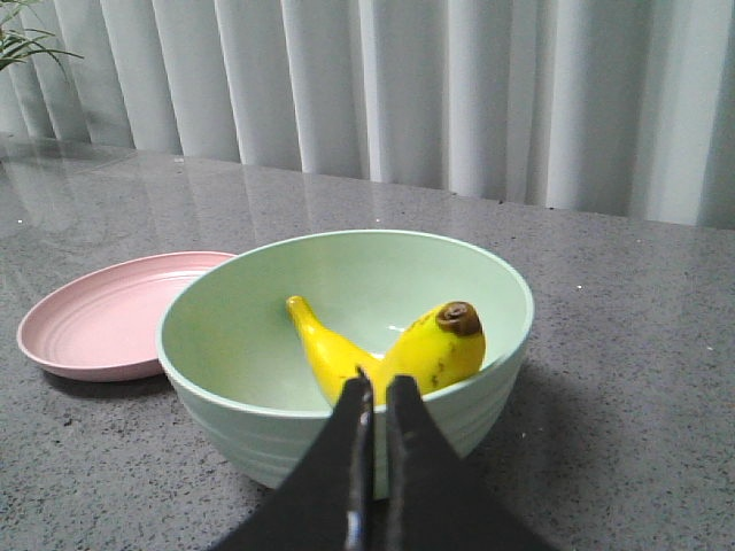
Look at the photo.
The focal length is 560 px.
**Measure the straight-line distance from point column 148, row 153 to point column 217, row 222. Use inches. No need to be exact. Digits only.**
21

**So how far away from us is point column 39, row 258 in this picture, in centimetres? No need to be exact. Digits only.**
65

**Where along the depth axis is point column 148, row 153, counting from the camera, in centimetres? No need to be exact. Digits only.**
115

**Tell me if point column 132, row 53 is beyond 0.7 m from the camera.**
Yes.

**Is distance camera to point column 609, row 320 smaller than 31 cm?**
No.

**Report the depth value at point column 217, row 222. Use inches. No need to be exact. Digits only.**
29

